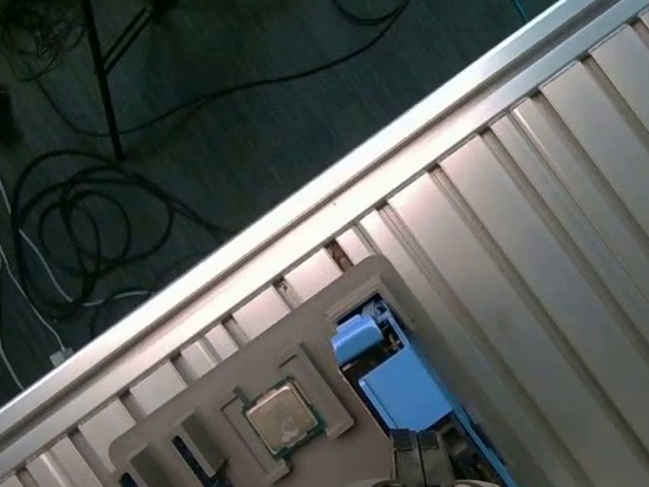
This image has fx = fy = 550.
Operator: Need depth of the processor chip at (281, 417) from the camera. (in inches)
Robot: The depth is 12.6 in.
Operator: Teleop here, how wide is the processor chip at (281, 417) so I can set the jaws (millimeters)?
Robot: Best guess: 33 mm.
